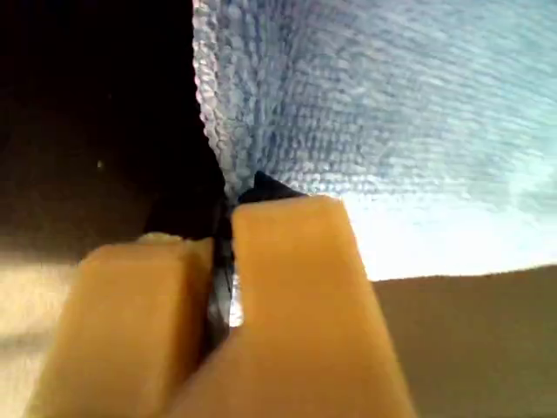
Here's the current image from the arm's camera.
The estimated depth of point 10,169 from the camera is 0.151 metres.
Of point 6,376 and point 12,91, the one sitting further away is point 6,376.
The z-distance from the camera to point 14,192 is 0.154 metres.
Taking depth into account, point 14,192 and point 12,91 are 0.034 metres apart.
